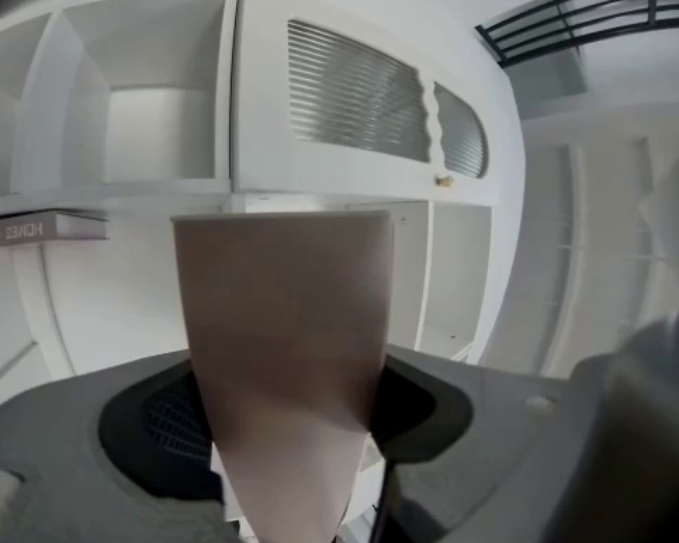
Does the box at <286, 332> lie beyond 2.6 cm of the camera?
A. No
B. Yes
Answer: B
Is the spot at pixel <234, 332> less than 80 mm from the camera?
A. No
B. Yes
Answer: B
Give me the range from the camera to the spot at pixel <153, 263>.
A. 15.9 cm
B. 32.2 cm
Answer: B
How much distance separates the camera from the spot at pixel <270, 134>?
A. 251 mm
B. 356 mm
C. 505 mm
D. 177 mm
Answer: D
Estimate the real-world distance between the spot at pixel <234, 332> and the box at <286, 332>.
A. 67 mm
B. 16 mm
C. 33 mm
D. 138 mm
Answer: B
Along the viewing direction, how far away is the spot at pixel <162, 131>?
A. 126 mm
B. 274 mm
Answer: B
